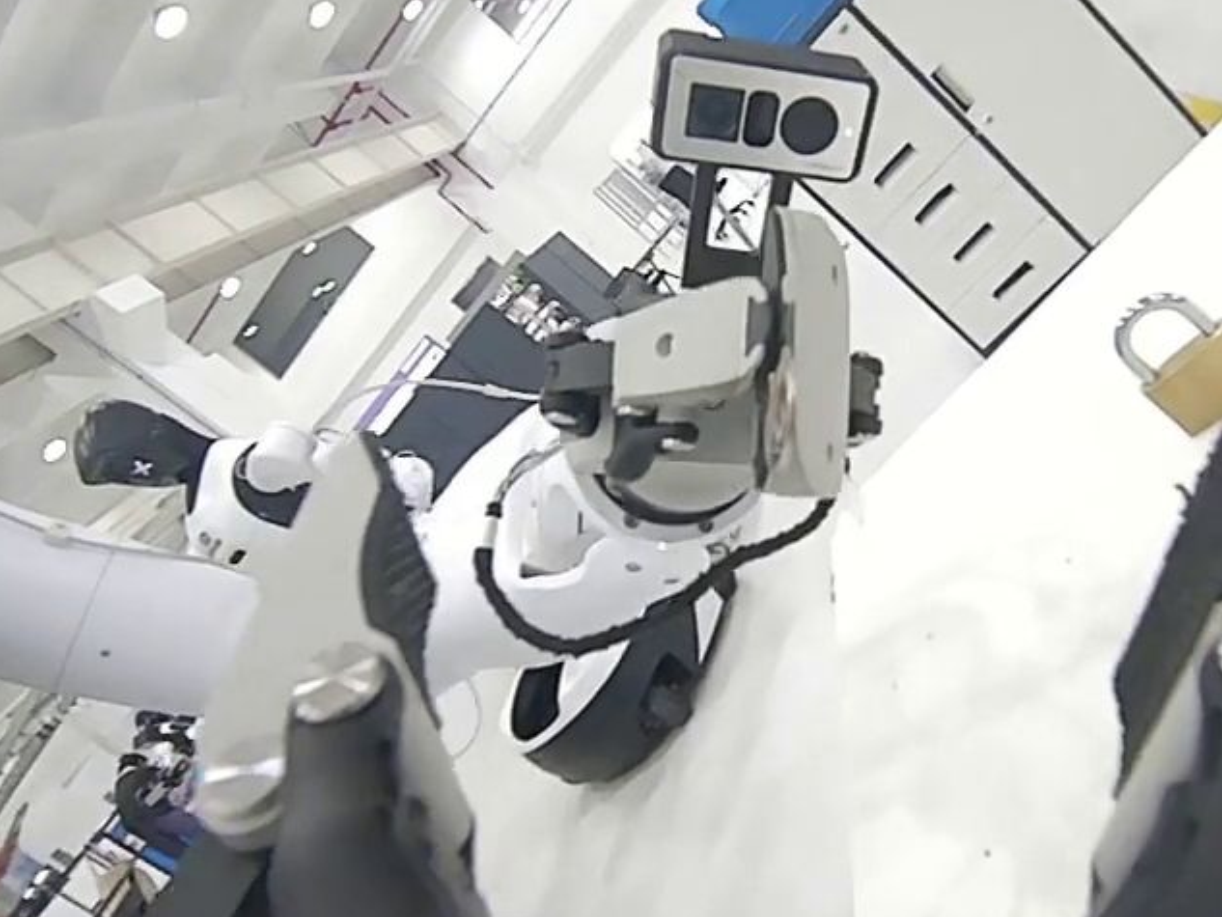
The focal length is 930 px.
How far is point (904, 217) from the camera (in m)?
1.864
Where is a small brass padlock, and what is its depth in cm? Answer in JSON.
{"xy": [1197, 385], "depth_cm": 37.6}
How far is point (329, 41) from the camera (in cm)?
609.5
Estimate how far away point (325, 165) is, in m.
6.082
